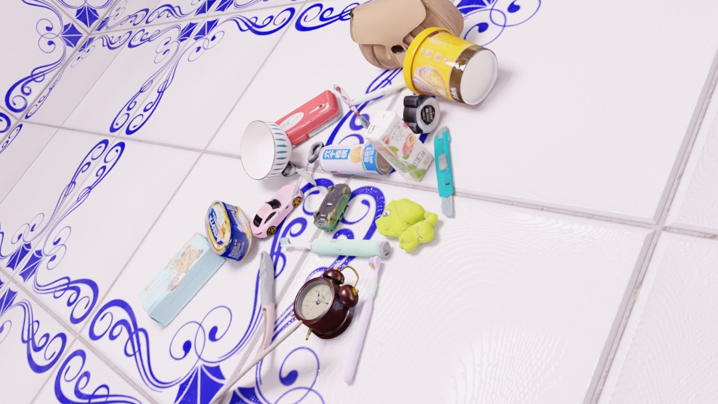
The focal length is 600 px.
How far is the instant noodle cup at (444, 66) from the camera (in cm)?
99.3
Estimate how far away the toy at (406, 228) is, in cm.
90.5
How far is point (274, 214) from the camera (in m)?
1.095
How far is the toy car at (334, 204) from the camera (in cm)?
101.9
